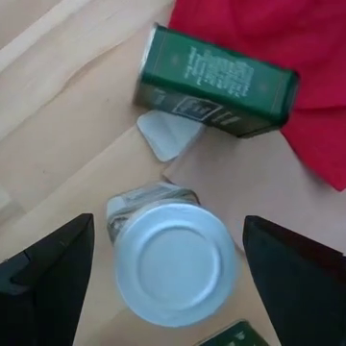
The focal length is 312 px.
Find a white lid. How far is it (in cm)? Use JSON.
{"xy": [174, 260], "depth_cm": 10.6}
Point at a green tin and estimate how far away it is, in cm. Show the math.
Location: (217, 82)
Opposite edges: (143, 63), (289, 112)
Span in pixels = sqrt((289 - 143)^2 + (112 - 63)^2) = 154 px
Physical span: about 8.1 cm
Distance = focal length * physical span / span in pixels = 312 * 8.1 / 154 = 16.4 cm
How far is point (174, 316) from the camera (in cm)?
10.6
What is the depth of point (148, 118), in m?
0.215
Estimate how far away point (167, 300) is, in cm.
10.6
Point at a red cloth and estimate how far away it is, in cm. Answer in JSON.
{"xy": [323, 58], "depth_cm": 20.6}
